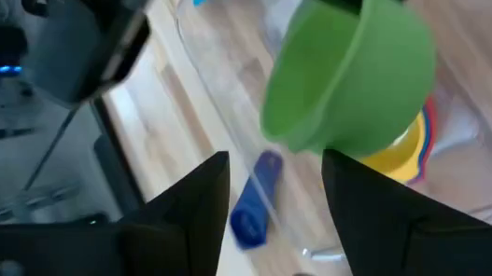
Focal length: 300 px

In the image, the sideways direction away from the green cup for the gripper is left.
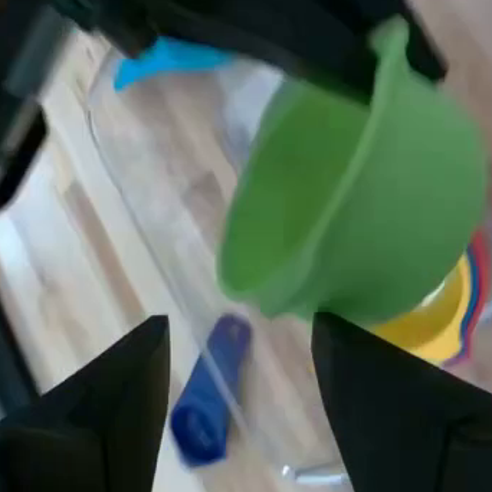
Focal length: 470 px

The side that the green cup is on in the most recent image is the right.
